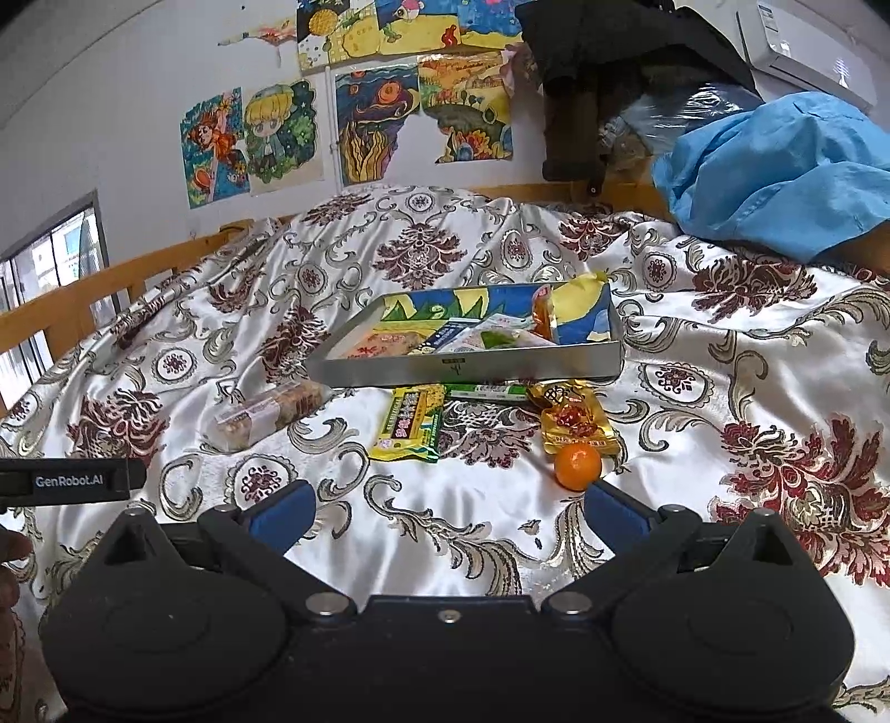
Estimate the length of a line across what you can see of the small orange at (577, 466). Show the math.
Actual size ≈ 3.5 cm
Edge pixels: (553, 468), (602, 465)
Size in the image = √((602 − 553)² + (468 − 465)²) = 49 px
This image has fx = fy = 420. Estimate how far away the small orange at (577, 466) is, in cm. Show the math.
Depth = focal length × actual size / size in the image = 420 × 3.5 / 49 = 30.0 cm
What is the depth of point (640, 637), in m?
0.045
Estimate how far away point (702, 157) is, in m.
0.529
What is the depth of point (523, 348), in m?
0.401
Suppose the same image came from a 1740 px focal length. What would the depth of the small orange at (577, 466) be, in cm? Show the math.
Depth = focal length × actual size / size in the image = 1740 × 3.5 / 49 = 124.3 cm
